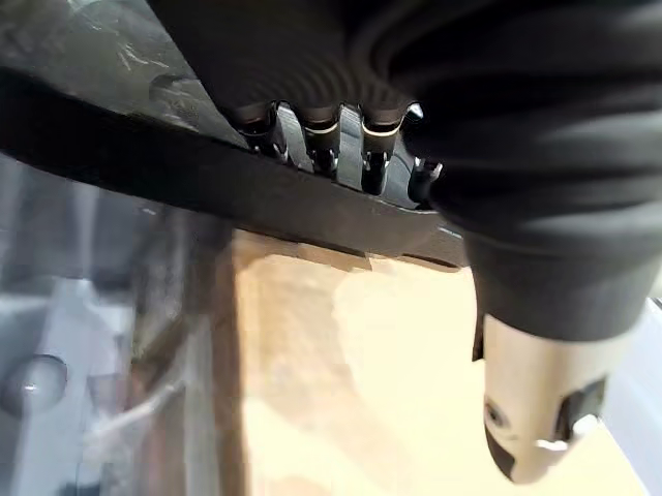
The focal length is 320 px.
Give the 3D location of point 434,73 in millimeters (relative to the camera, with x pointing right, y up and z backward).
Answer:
(15, 31, -51)

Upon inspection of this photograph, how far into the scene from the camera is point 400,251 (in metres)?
0.17

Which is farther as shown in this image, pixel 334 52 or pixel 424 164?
pixel 424 164

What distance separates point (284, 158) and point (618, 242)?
0.12m

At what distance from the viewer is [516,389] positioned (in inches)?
2.64

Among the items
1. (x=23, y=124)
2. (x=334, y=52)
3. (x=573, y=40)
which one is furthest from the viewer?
(x=23, y=124)

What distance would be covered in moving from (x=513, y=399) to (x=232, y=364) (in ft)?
0.26

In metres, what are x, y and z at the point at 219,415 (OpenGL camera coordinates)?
(-0.037, -0.046, -0.101)

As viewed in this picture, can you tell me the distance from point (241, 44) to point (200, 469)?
118 millimetres

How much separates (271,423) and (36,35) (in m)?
0.15

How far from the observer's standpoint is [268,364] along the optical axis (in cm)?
10.5

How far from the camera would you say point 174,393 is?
0.13m

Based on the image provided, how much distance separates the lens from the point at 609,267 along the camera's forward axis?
4.9 centimetres

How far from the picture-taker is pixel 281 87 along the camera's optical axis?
7.8 centimetres

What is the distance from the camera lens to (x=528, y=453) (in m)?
0.07

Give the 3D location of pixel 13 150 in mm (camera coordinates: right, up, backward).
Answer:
(-96, 35, -95)

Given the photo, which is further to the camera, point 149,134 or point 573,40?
point 149,134

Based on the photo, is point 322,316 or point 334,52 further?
point 322,316

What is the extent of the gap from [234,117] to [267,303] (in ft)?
0.21

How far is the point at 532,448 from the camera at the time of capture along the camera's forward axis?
73 mm

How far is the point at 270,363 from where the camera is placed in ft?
0.35

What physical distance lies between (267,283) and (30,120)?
0.270 ft

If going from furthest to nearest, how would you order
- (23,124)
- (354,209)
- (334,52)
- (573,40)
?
(354,209)
(23,124)
(334,52)
(573,40)
